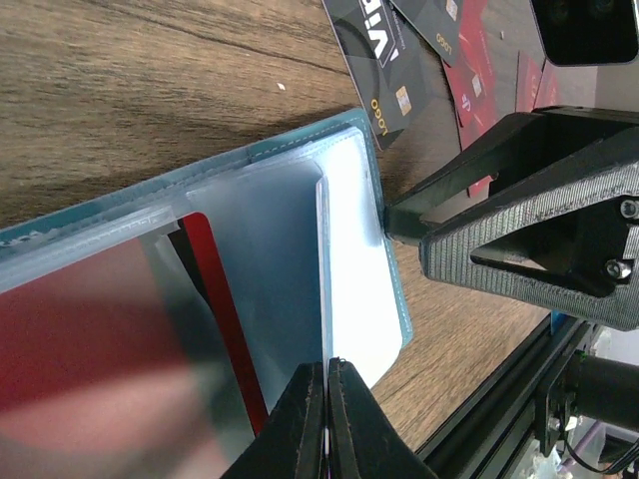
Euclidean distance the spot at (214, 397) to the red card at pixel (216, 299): 2.5 cm
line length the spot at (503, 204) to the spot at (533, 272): 3.0 cm
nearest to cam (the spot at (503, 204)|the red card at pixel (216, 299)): the red card at pixel (216, 299)
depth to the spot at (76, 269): 7.4 cm
